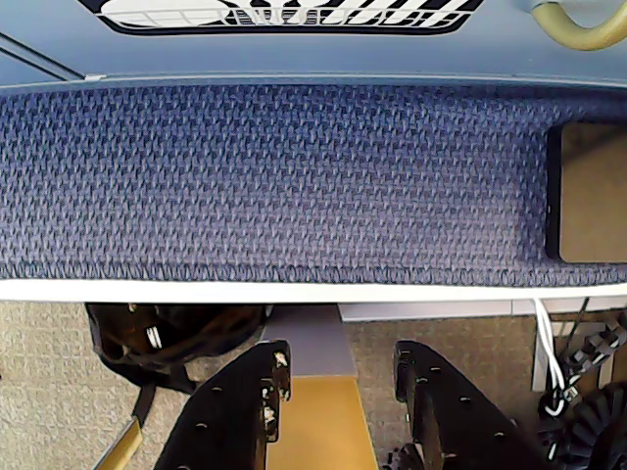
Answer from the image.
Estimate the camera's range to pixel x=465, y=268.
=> The depth is 33.0 centimetres.
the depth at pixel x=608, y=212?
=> 31.8 centimetres, roughly.
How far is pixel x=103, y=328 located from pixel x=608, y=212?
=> Close to 35.3 centimetres.
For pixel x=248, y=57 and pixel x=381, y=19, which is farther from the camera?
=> Pixel x=248, y=57, by depth.
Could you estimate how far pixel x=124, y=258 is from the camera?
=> Its depth is about 32.8 centimetres.
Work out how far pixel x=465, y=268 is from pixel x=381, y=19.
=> Just about 14.7 centimetres.
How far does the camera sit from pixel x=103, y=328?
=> It's roughly 46.7 centimetres from the lens.
